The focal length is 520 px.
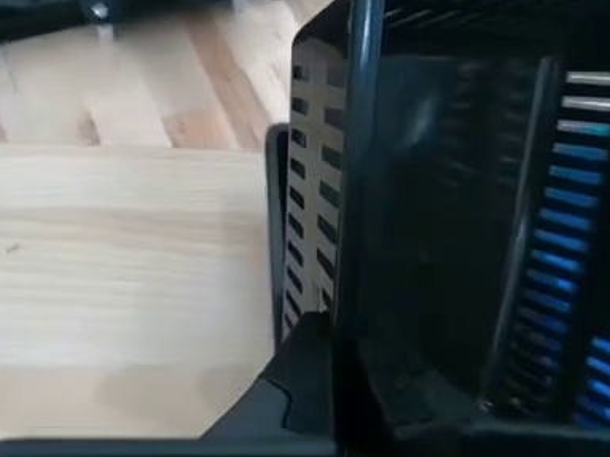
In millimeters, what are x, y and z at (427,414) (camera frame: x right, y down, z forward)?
(15, 23, 63)

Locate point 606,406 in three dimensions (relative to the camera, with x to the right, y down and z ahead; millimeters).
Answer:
(100, 60, 177)

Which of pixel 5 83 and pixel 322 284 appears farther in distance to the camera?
pixel 5 83

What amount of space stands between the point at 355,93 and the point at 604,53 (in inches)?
5.06

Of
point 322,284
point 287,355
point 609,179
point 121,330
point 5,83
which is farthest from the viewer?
point 5,83

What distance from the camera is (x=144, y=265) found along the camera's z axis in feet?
0.880

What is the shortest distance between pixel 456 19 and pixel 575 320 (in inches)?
4.35

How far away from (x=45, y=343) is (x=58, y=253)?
0.048 metres

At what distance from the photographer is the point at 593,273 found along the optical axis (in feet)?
0.597

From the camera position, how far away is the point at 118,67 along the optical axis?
37.5 centimetres

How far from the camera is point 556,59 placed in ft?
0.616

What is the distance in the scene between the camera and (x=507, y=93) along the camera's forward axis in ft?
0.633

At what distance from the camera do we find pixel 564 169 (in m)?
0.190

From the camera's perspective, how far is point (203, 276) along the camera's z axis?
0.890 ft

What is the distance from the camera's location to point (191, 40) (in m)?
0.397

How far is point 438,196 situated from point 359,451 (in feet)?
0.445

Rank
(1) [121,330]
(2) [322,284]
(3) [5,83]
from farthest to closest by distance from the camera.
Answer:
(3) [5,83] > (1) [121,330] > (2) [322,284]

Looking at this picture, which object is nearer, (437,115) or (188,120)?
(437,115)

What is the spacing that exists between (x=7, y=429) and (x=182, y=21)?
1.034 feet

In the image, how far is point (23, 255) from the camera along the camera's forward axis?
0.260 m

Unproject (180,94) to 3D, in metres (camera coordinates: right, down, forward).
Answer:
(-0.091, -0.097, 0.372)

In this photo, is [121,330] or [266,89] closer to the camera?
[121,330]

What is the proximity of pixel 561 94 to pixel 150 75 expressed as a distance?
284mm
